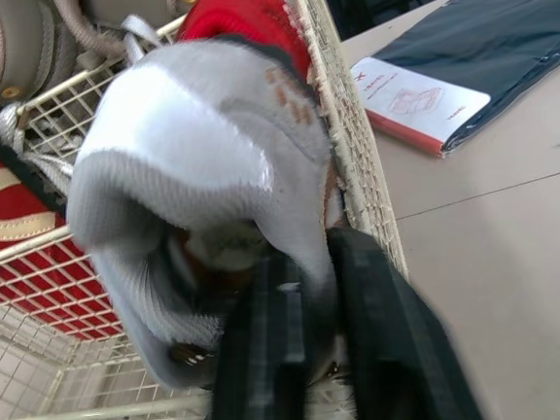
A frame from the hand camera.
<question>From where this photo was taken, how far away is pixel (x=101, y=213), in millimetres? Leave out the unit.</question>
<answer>63</answer>
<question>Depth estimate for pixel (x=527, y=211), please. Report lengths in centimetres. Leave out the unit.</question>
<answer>22.4</answer>
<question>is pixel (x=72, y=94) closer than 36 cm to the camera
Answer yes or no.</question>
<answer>yes</answer>
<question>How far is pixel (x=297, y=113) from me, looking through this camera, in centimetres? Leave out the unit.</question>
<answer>8.2</answer>
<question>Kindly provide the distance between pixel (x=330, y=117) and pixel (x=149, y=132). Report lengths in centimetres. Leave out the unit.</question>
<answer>7.1</answer>
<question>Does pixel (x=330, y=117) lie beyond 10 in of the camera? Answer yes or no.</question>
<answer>no</answer>
